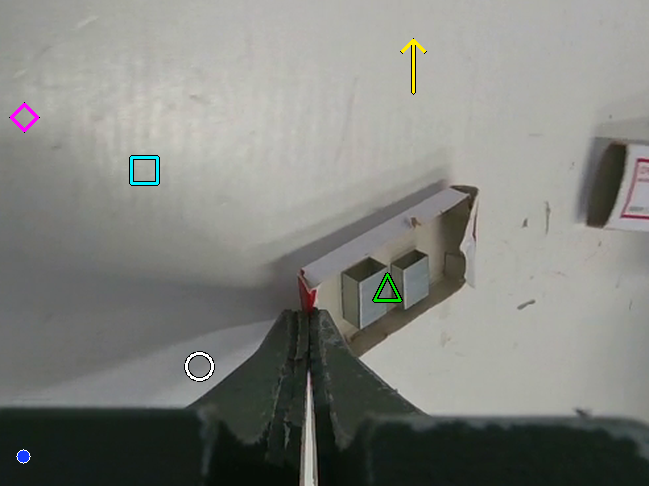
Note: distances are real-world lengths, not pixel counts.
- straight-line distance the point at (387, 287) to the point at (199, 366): 62 mm.
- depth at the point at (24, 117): 102 mm.
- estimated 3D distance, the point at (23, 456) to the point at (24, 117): 90 mm.
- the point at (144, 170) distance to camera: 119 mm.
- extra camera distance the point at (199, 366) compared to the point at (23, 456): 111 mm.
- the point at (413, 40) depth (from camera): 157 mm.
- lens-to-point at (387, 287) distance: 163 mm.
